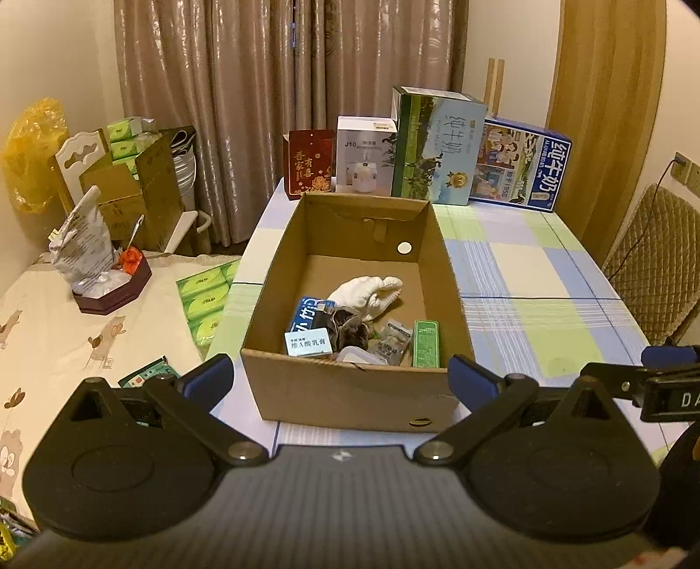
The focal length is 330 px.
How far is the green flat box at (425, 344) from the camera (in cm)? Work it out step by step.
True size ≈ 3.2 cm
Edge pixels: (412, 344), (439, 344)
Apparent size = 439 - 412 = 27 px
Distance = focal length × true size / apparent size = 330 × 3.2 / 27 = 39.1 cm
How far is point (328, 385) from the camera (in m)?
0.288
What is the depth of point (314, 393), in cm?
29.8
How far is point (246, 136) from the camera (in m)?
1.570
